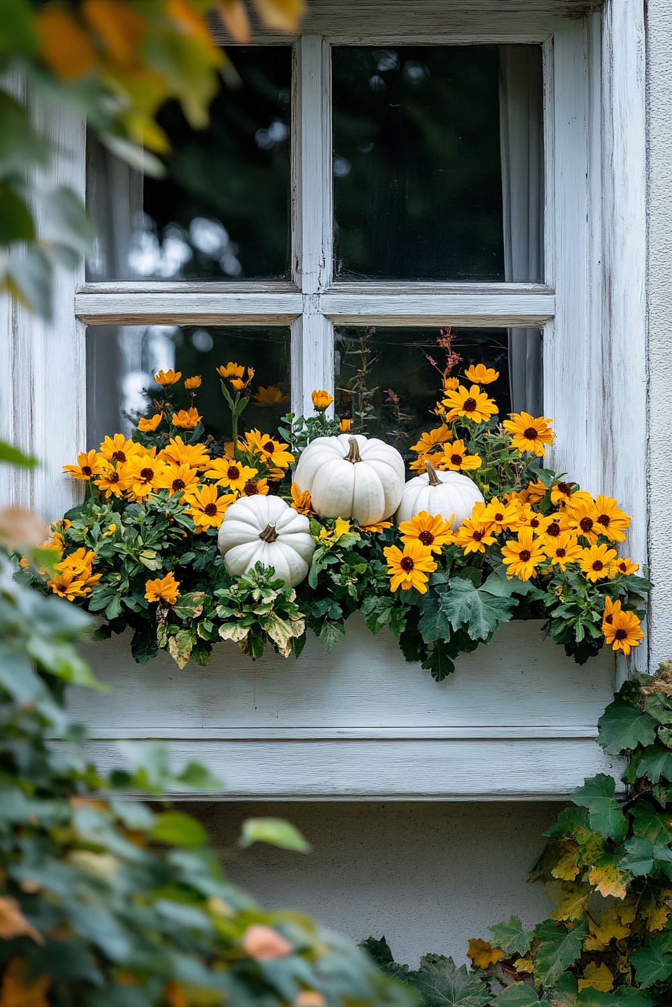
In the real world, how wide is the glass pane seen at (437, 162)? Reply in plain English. Approximately 35 centimeters.
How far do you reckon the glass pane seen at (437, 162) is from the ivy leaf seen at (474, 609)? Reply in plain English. About 80 centimeters apart.
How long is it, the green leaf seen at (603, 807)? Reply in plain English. It's 10 centimeters long.
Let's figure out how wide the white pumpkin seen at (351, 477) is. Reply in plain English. Probably around 16 centimeters.
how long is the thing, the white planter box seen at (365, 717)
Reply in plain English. It measures roughly 78 centimeters.
